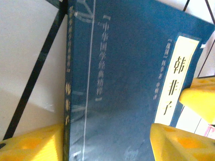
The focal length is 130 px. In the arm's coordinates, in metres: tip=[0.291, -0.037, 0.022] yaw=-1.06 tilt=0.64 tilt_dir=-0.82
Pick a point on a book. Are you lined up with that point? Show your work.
Book: pixel (127, 83)
Spot straight below the gripper: (109, 129)
Error right in the picture ~ 0.014 m
Error up in the picture ~ 0.032 m
Picture right, in the arm's axes = (cos(yaw), sin(yaw)) = (cos(-1.06), sin(-1.06)) = (0.489, -0.872)
Picture up, in the arm's axes = (-sin(yaw), cos(yaw)) = (0.872, 0.489)
Move = error right * picture right + error up * picture up = 0.014 * (0.489, -0.872) + 0.032 * (0.872, 0.489) = (0.035, 0.003) m
Goal = tip + move = (0.291, -0.037) + (0.035, 0.003) = (0.326, -0.034) m
Length of the move = sqrt(0.035**2 + 0.003**2) = 0.035 m
Lined up (within 0.02 m)? 0.035 >= 0.02, so no
